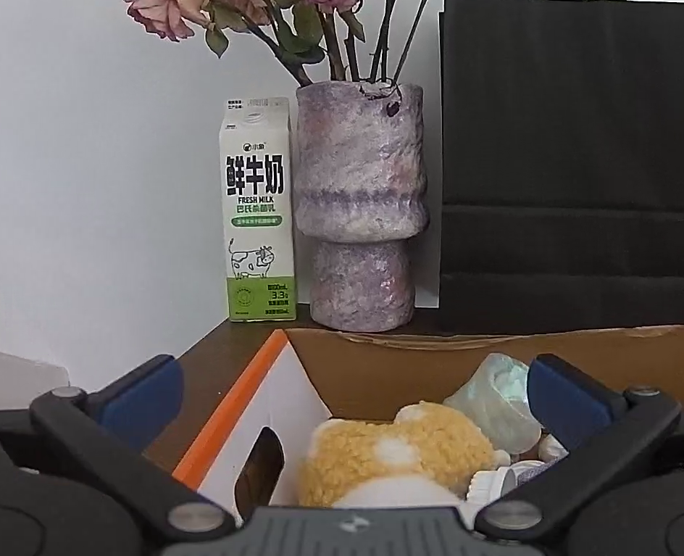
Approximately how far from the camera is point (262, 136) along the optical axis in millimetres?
526

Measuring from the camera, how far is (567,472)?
7.0 centimetres

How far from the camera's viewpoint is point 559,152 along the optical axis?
1.495ft

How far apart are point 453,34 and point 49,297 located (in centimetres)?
68.9

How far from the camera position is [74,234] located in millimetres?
719

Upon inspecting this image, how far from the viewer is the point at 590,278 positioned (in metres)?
0.47

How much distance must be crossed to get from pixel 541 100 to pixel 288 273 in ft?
0.99

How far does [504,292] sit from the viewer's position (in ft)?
1.61

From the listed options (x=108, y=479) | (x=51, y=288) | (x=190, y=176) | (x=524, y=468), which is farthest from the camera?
(x=51, y=288)

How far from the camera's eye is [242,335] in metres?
0.54

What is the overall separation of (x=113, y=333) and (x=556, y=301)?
599mm

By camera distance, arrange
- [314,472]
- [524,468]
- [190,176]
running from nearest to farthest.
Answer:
[314,472]
[524,468]
[190,176]

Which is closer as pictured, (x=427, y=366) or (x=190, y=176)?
(x=427, y=366)

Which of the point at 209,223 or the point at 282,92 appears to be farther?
the point at 209,223

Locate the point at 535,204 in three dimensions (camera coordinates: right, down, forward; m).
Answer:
(0.177, -0.065, 0.470)

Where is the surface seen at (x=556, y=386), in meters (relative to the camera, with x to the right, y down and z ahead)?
(0.051, 0.027, 0.121)

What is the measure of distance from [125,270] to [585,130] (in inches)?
23.60

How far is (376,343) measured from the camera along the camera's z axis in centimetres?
33.6

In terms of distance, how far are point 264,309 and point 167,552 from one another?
0.52 m

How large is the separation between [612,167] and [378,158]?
0.22 metres

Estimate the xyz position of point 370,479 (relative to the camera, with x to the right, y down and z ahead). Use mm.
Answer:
(11, 84, 215)

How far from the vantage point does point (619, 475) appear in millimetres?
70
